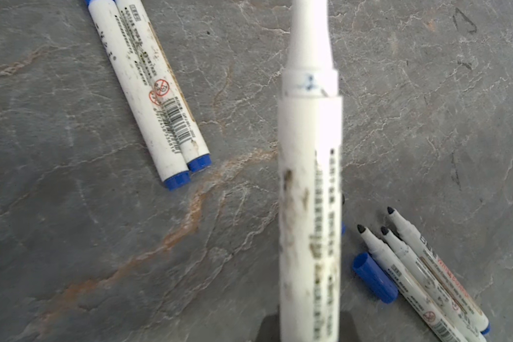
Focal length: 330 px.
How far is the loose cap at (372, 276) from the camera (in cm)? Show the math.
Real span ≈ 3.7 cm
Edge pixels: (356, 256), (394, 301)
Span in pixels = √((394 − 356)² + (301 − 256)²) = 59 px
Distance from the camera = focal length × real span ÷ span in pixels = 330 × 3.7 ÷ 59 = 20.7 cm
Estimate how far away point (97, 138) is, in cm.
16.9
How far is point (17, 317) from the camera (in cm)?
13.6
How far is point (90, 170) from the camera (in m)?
0.16
